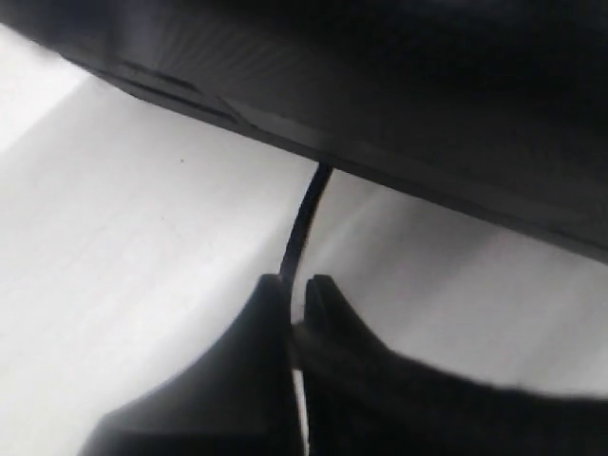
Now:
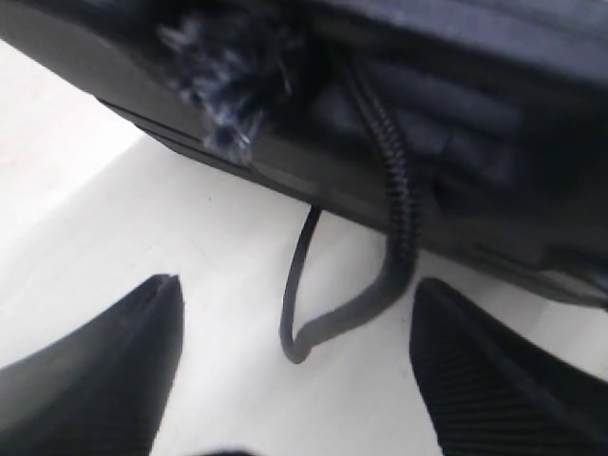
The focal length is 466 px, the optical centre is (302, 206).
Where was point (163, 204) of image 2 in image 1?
[121, 170]
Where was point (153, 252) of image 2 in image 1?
[112, 234]
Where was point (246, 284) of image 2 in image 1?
[236, 271]
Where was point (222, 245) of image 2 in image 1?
[202, 221]
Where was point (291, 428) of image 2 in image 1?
out of view
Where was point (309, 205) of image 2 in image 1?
[314, 163]
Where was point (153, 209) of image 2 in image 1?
[108, 177]
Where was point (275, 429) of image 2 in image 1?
out of view
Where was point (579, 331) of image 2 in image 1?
out of view
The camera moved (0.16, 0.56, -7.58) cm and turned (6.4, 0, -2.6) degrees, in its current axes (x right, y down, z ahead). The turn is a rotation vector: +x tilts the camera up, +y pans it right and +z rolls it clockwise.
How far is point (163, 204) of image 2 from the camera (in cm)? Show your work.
Same point in image 1: (121, 170)
Lens distortion: small
Corrected for the turn = (121, 170) rotated by (-6.4, 0, 2.6) degrees = (122, 214)
Shift in x = 122 − 163 = -41 px
Pixels from centre = 122 − 302 = -180 px
Depth = (focal length × move right − pixels from centre × move ahead) / shift = (466 × 0.16 − (-180) × (-7.58)) / (-41) = (74.56 − 1364.4) / (-41) = -1289.84 / (-41) = 31.5 cm
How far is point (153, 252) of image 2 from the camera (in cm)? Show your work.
Same point in image 1: (112, 234)
Lens distortion: small
Corrected for the turn = (112, 234) rotated by (-6.4, 0, 2.6) degrees = (107, 278)
Shift in x = 107 − 153 = -46 px
Pixels from centre = 107 − 302 = -195 px
Depth = (focal length × move right − pixels from centre × move ahead) / shift = (466 × 0.16 − (-195) × (-7.58)) / (-46) = (74.56 − 1478.1) / (-46) = -1403.54 / (-46) = 30.5 cm
